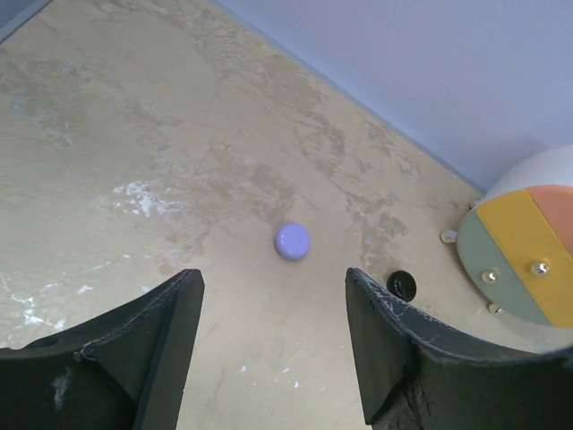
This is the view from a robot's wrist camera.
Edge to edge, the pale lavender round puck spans 4.8 centimeters.
